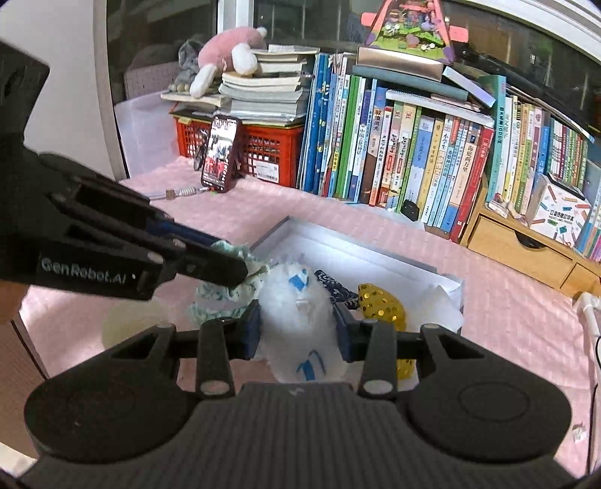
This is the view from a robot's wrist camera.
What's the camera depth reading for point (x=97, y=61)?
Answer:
15.8 inches
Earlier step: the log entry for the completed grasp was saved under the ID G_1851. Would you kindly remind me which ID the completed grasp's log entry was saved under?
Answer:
G_1851
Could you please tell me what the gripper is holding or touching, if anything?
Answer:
A white, fluffy-looking item with blue markings
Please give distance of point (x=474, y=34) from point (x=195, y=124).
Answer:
29.0 inches
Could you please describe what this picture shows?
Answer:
A black gripper is positioned over a pink-covered surface with a white box of assorted items, while rows of books, a red basket, a phone and a plush toy sit in the background near a window.
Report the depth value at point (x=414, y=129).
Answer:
18.0 inches
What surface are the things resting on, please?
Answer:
They are on a surface covered with a pink, textured cloth.
